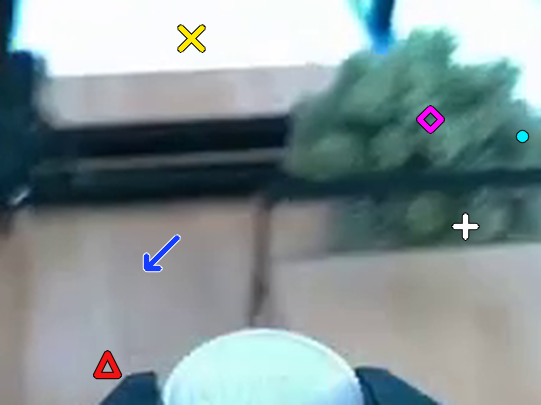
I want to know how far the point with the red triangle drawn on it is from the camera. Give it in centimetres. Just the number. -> 42.7
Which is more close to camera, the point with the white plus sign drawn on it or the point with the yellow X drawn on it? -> point with the white plus sign drawn on it
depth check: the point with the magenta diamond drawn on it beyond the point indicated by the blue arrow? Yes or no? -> no
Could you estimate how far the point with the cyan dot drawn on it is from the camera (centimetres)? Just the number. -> 42.3
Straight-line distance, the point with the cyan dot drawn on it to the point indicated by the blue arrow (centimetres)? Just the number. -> 22.5
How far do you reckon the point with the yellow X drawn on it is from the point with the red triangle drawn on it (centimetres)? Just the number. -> 216.6
